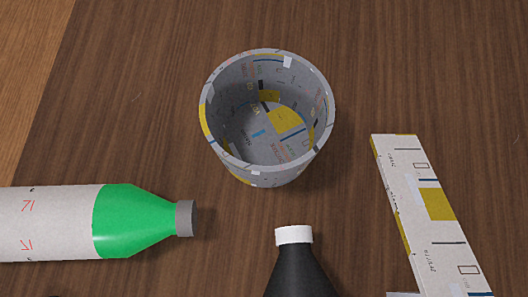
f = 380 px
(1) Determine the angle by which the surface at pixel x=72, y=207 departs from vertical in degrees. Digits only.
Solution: 79
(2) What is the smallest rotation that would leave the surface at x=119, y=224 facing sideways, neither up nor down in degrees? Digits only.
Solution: 61
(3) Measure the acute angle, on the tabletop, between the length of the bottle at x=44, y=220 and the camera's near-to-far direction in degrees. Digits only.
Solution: 87
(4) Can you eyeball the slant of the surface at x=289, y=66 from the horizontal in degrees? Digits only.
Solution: 85
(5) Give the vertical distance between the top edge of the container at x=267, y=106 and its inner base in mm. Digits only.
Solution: 75
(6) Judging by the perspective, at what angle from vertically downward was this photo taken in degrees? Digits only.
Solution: 20
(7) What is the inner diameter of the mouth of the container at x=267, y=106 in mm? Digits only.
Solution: 97
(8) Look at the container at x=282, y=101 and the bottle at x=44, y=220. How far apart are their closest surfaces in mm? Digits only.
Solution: 39
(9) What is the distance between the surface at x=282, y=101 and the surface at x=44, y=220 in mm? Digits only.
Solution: 228
